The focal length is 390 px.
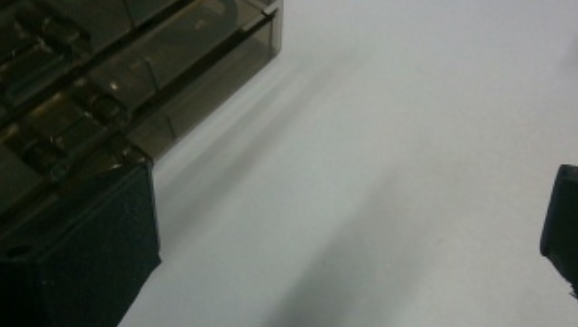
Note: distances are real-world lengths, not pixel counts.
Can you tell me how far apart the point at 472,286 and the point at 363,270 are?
2.00 inches

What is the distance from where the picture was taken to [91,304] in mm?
68

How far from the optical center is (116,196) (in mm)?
75

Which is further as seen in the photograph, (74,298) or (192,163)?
(192,163)

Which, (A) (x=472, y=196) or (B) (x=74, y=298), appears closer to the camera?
(B) (x=74, y=298)

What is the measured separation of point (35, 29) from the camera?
0.358 feet

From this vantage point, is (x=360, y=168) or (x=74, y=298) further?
(x=360, y=168)

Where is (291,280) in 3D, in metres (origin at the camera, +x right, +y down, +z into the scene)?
(0.001, 0.051, 0.170)

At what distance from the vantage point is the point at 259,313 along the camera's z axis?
0.163 metres

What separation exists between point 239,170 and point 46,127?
8.4 centimetres

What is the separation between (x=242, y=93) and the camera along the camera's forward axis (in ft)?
0.706

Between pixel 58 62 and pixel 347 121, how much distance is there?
0.139 metres

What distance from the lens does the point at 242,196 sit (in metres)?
0.187

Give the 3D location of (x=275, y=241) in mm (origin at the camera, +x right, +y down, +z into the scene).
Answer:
(-6, 35, 178)

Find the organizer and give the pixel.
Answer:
(82, 62)

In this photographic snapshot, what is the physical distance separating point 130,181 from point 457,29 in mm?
245

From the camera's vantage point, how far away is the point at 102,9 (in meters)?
0.122

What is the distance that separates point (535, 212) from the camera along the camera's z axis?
0.194 metres
